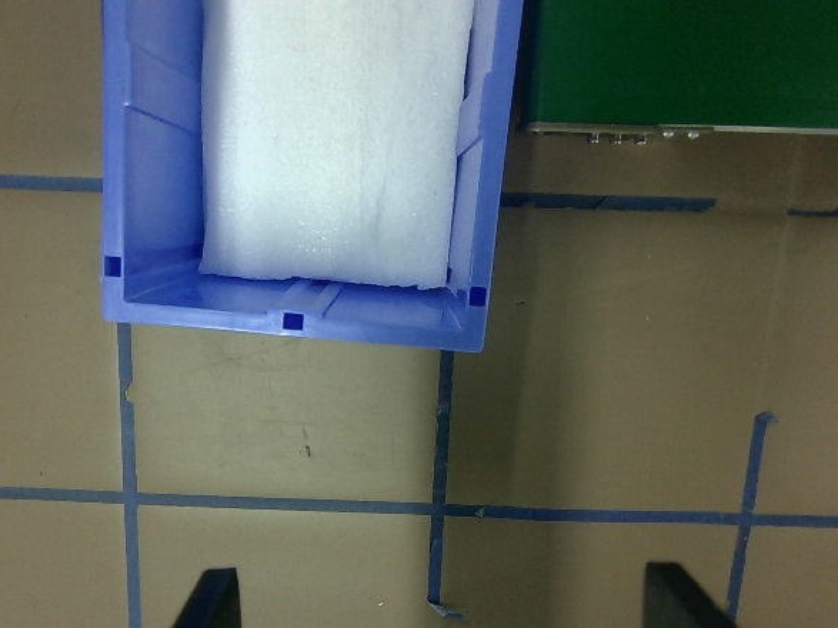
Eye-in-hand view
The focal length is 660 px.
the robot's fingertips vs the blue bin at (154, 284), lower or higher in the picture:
Lower
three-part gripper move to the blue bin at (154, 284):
Left: 147 mm, up: 67 mm and forward: 231 mm
